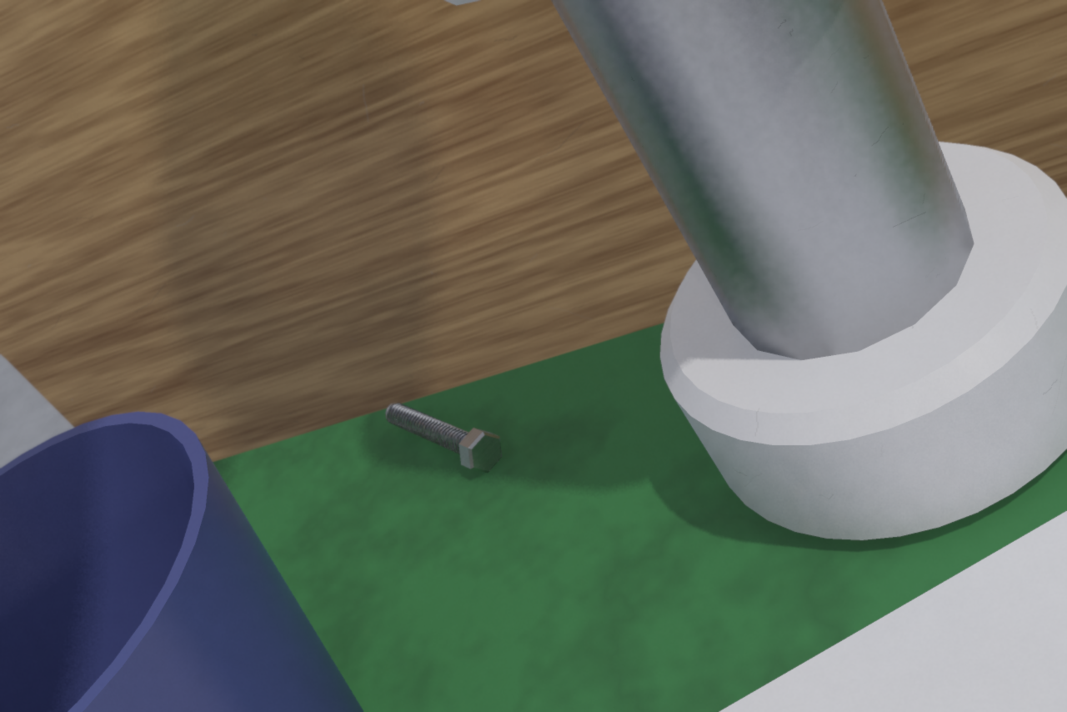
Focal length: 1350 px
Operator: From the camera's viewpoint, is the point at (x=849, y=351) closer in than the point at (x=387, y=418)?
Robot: yes
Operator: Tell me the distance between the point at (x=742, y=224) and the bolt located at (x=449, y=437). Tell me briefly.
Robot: About 12.6 cm.
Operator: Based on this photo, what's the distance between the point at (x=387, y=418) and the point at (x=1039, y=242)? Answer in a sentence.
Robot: It's about 17.6 cm.
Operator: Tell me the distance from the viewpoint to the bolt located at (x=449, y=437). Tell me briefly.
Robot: Maybe 33.1 cm.
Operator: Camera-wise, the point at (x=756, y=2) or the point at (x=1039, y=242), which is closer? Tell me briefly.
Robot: Going with the point at (x=756, y=2).
